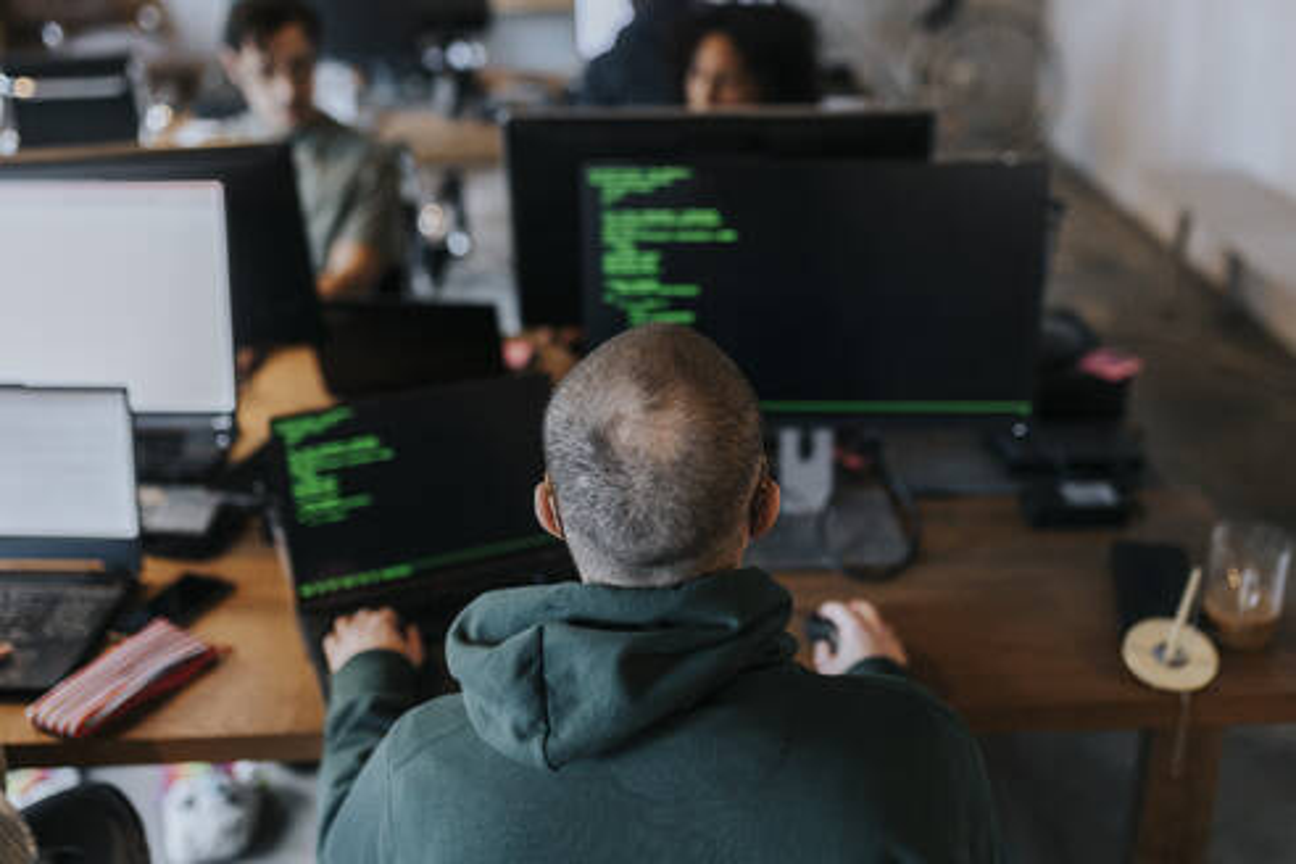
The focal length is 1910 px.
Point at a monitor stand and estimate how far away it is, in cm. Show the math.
Pixel: (831, 514)
Edge pixels: (778, 464), (896, 570)
Size in the image = √((896 − 778)² + (570 − 464)²) = 159 px
Actual size ≈ 18.1 cm
Distance from the camera = focal length × actual size ÷ size in the image = 1910 × 18.1 ÷ 159 = 217.4 cm
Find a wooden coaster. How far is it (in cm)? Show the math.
Pixel: (1165, 670)
Edge pixels: (1126, 644), (1218, 673)
Size in the image = √((1218 − 1126)² + (673 − 644)²) = 96 px
Actual size ≈ 9.7 cm
Distance from the camera = focal length × actual size ÷ size in the image = 1910 × 9.7 ÷ 96 = 193.0 cm
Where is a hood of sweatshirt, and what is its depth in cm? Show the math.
Pixel: (607, 659)
Edge pixels: (464, 691), (788, 617)
Size in the image = √((788 − 464)² + (691 − 617)²) = 332 px
Actual size ≈ 26.1 cm
Distance from the camera = focal length × actual size ÷ size in the image = 1910 × 26.1 ÷ 332 = 150.2 cm
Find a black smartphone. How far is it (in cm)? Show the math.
Pixel: (177, 601)
Edge pixels: (114, 628), (233, 583)
Size in the image = √((233 − 114)² + (628 − 583)²) = 127 px
Actual size ≈ 13.6 cm
Distance from the camera = focal length × actual size ÷ size in the image = 1910 × 13.6 ÷ 127 = 204.5 cm
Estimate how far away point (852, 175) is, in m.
2.055
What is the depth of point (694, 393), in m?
1.537
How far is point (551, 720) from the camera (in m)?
1.478
